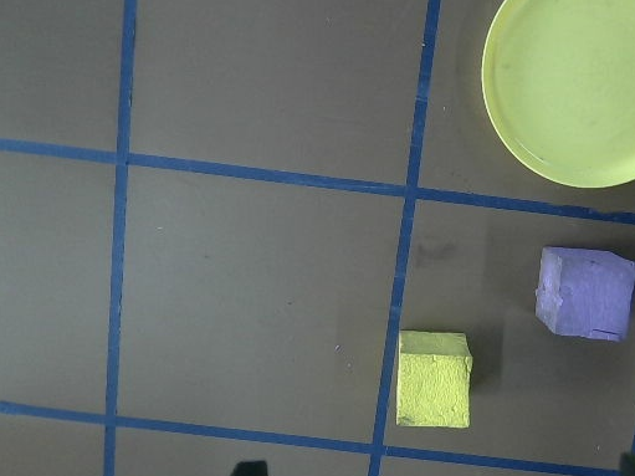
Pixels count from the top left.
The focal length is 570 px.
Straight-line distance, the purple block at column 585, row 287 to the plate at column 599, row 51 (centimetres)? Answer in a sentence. The actual distance between the purple block at column 585, row 287 and the plate at column 599, row 51 is close to 19.3 centimetres.
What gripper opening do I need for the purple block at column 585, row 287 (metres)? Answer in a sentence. To grasp the purple block at column 585, row 287, the gripper must open about 0.074 metres.
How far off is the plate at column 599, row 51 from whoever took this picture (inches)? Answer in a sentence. The plate at column 599, row 51 appears at a camera distance of 18.3 inches.
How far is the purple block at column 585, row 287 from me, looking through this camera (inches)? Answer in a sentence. The purple block at column 585, row 287 has a depth from the camera of 17.2 inches.
